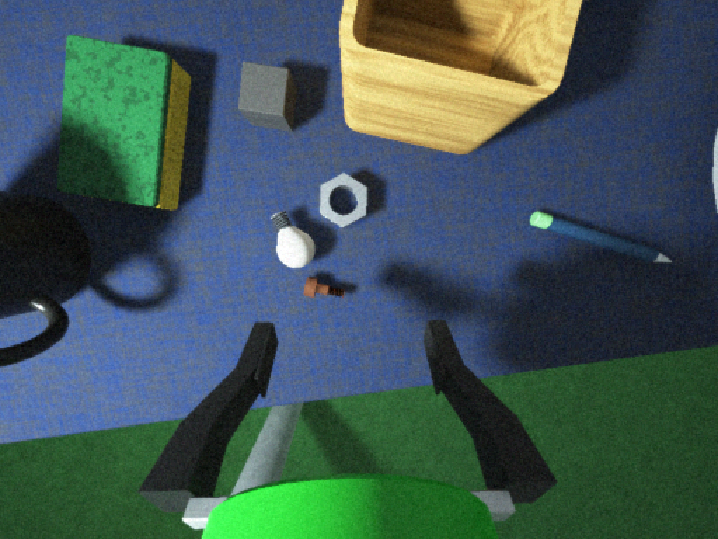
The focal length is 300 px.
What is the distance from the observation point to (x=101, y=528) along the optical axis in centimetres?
117.7

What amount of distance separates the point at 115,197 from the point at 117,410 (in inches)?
6.55

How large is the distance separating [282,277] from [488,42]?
22.5 centimetres

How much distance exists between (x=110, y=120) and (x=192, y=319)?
0.14 m

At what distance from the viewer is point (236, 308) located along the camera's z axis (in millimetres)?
229

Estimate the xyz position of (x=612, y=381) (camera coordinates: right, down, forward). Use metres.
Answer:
(0.995, 0.438, 1.172)

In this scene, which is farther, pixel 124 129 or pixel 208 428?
pixel 124 129

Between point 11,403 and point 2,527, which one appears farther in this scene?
point 2,527

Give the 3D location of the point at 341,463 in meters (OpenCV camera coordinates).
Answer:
(-0.069, 0.767, 1.177)

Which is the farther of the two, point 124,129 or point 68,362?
point 68,362

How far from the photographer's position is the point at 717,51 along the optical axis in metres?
0.22

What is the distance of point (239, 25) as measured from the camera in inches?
8.24

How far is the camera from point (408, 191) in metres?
0.22

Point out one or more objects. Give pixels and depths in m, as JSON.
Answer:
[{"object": "sponge", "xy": [122, 122], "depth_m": 0.187}, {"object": "nut", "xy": [333, 187], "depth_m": 0.205}, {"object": "pen", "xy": [596, 237], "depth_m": 0.220}, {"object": "bulb", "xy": [292, 242], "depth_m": 0.200}, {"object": "cube", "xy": [267, 96], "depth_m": 0.187}, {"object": "bolt", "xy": [320, 288], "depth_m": 0.217}]

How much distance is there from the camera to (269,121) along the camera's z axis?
0.663ft

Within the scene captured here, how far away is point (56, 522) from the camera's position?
1.17 metres

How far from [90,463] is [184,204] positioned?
1.52m

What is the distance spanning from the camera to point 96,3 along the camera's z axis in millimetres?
206
